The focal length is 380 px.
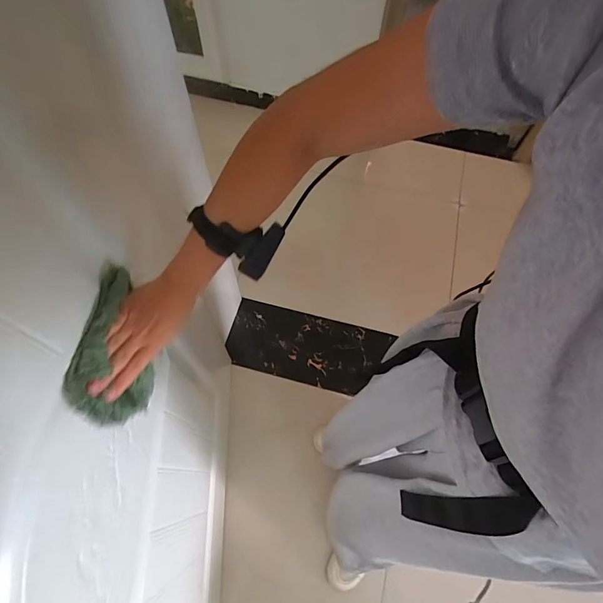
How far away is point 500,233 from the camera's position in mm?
1738

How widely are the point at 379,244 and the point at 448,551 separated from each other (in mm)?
1357

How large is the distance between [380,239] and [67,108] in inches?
48.35

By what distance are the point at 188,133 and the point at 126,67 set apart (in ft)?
0.734

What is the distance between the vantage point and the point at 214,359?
131.4 cm

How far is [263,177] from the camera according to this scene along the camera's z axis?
376mm

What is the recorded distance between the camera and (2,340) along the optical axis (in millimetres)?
263

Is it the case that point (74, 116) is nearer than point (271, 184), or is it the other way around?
point (271, 184)

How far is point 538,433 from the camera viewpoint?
0.803 feet

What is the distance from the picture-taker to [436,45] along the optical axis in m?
0.227

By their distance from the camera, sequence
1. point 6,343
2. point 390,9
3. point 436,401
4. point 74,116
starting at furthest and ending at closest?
1. point 390,9
2. point 74,116
3. point 436,401
4. point 6,343

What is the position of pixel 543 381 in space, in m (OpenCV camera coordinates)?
(0.137, 0.045, 0.218)

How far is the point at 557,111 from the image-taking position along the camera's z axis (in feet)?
0.606

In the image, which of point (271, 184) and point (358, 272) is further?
point (358, 272)

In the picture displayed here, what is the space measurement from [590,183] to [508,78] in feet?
0.248

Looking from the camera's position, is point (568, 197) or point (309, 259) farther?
point (309, 259)

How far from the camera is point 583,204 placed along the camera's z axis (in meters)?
0.184

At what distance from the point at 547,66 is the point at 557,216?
71 mm

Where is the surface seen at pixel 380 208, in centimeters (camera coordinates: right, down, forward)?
(33.0, -38.7, 160.4)

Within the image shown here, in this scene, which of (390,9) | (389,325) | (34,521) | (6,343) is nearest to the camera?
(6,343)

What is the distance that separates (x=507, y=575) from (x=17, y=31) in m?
1.161

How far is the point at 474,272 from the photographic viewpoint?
1.822 m

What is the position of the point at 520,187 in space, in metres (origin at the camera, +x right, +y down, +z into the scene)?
(0.916, -0.476, 1.611)
